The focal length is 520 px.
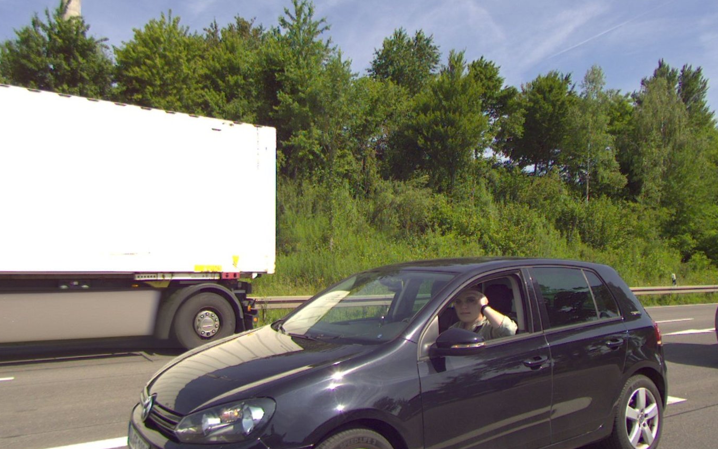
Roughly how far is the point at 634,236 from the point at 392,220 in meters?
19.3

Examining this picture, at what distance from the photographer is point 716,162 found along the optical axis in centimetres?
5693

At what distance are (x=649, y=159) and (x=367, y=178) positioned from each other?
28972 millimetres

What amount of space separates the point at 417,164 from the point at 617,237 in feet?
46.4

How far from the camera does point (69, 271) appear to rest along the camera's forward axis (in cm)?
840

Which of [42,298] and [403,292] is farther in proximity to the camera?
[42,298]

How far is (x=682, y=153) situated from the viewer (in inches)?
1649

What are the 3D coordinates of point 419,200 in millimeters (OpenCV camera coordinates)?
(2969, -1114, 26061)

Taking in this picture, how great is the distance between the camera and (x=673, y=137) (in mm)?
43143

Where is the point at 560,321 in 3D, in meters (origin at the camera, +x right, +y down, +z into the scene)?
(1.35, 0.63, 3.55)

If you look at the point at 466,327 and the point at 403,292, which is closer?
the point at 466,327

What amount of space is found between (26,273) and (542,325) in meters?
7.96

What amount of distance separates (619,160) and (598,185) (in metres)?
3.83

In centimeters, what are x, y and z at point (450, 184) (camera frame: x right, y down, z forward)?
(566, -233, 3300)

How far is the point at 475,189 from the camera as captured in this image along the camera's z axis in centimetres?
3676

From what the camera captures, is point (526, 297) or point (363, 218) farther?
point (363, 218)

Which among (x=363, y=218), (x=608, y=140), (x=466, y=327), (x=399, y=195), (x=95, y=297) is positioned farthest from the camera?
(x=608, y=140)

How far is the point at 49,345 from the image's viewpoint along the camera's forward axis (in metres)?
9.21

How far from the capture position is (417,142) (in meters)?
31.1

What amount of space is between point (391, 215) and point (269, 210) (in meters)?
19.1

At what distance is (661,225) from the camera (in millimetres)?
40791

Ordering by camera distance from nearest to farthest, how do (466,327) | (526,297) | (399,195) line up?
(526,297)
(466,327)
(399,195)

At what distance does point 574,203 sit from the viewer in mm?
40284
